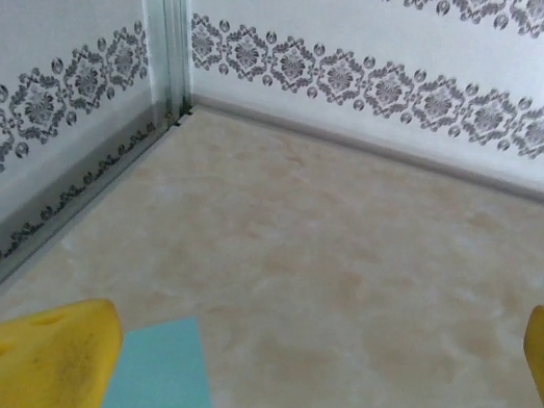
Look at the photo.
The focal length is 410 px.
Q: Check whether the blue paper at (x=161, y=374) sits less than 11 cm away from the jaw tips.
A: Nope.
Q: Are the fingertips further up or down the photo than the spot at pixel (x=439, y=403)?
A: Up.
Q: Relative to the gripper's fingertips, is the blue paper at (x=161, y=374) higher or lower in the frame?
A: Lower.
